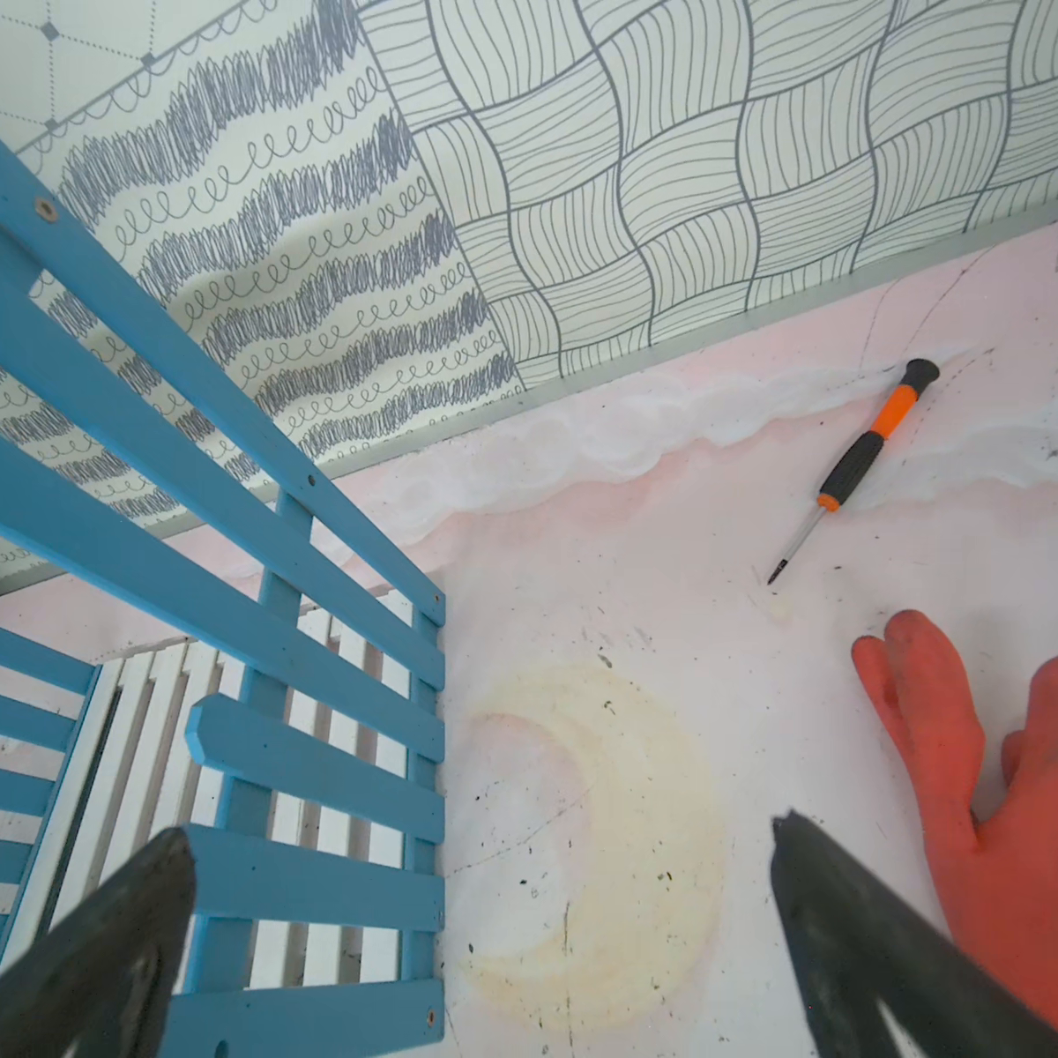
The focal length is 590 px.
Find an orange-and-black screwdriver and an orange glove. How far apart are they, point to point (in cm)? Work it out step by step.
Orange-and-black screwdriver: pixel (856, 460), depth ≈ 30.8 cm
Orange glove: pixel (1039, 875), depth ≈ 19.5 cm
Offset across the image ≈ 13.9 cm
Depth offset = 30.8 - 19.5 = 11.3 cm
Straight-line distance = √(offset across the image² + depth offset²) = √(13.9² + 11.3²) = 17.9 cm
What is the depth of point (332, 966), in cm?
27.9
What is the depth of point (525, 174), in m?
0.344
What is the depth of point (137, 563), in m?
0.177
